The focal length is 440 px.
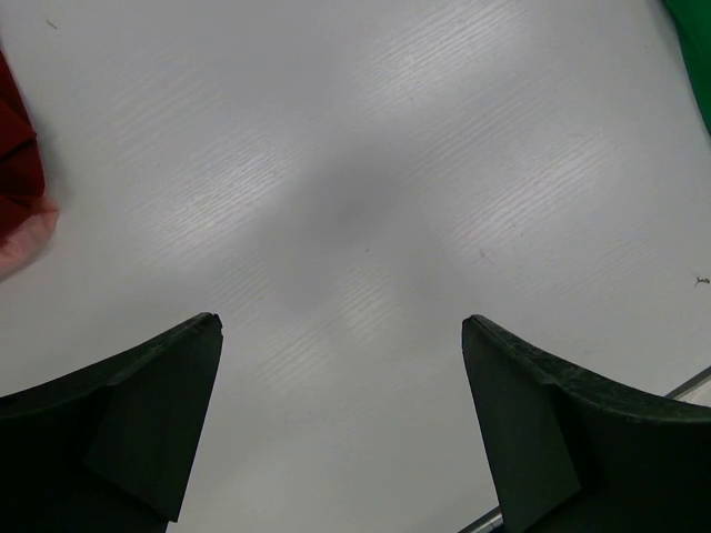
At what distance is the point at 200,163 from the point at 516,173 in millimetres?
210

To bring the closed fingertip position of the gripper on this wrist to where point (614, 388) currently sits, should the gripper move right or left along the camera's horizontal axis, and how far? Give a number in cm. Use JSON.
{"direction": "right", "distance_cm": 5.5}

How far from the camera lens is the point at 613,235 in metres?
0.317

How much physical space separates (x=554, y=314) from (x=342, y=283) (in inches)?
6.34

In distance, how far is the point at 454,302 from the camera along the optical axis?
1.024 ft

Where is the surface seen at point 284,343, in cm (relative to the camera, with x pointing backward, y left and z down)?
(-30.3, 5.1, 4.9)

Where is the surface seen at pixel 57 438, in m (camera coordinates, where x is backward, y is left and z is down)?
(-0.070, 0.049, 0.027)

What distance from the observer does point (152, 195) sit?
0.900ft

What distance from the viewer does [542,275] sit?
31.6 cm

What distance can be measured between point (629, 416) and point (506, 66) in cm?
27.9

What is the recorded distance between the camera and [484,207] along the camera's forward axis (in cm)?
30.1

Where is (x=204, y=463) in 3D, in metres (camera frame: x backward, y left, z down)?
(-0.313, 0.112, 0.139)

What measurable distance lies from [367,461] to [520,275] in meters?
0.180

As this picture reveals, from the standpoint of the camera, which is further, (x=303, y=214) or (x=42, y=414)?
(x=303, y=214)

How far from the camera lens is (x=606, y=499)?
0.217ft

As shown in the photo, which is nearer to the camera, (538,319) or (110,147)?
(110,147)

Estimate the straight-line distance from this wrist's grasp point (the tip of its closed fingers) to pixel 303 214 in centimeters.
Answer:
15.2

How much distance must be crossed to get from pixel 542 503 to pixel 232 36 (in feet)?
0.927

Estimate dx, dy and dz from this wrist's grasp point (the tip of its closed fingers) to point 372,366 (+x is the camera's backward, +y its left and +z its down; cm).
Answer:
(-16.5, -1.6, 5.2)

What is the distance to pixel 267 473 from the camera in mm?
321

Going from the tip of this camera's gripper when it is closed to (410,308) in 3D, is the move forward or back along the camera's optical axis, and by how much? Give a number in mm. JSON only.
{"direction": "forward", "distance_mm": 159}

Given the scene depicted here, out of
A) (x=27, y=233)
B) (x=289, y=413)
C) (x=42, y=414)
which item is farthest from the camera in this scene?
(x=289, y=413)

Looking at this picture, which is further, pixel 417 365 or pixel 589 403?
pixel 417 365

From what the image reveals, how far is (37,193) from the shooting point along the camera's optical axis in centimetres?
24.3

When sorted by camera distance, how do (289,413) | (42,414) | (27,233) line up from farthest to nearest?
(289,413)
(27,233)
(42,414)

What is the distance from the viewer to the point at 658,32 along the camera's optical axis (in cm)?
29.2

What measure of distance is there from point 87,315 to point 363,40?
0.828 ft
